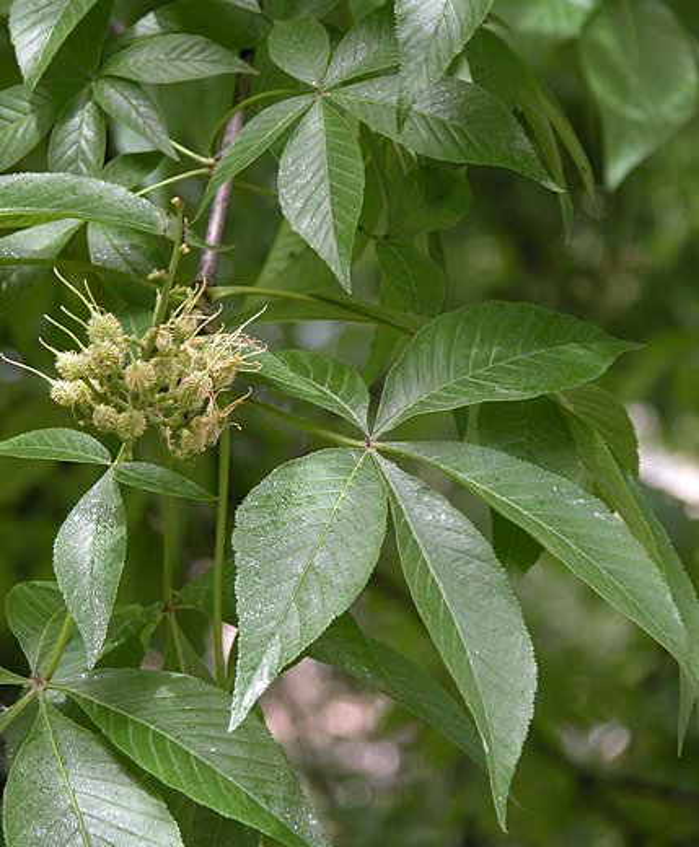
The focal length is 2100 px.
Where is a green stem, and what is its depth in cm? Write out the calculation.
Pixel: (220, 554)
Endpoints: (217, 684), (227, 427)
Apparent size = √((227 - 217)² + (684 - 427)²) = 257 px
Real size ≈ 8.9 cm
Depth = focal length × real size / apparent size = 2100 × 8.9 / 257 = 72.7 cm
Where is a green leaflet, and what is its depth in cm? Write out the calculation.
Pixel: (468, 619)
Endpoints: (383, 460), (504, 825)
Apparent size = √((504 - 383)² + (825 - 460)²) = 385 px
Real size ≈ 11.7 cm
Depth = focal length × real size / apparent size = 2100 × 11.7 / 385 = 63.8 cm
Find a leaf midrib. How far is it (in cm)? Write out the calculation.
Pixel: (457, 627)
Endpoints: (391, 484), (492, 771)
Apparent size = √((492 - 391)² + (771 - 484)²) = 304 px
Real size ≈ 9.1 cm
Depth = focal length × real size / apparent size = 2100 × 9.1 / 304 = 62.9 cm
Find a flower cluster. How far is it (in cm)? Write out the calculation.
Pixel: (155, 377)
Endpoints: (51, 381), (258, 367)
Apparent size = √((258 - 51)² + (381 - 367)²) = 207 px
Real size ≈ 6.7 cm
Depth = focal length × real size / apparent size = 2100 × 6.7 / 207 = 68.0 cm
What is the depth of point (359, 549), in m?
0.646
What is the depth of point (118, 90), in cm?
79.7
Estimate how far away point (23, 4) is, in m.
0.752
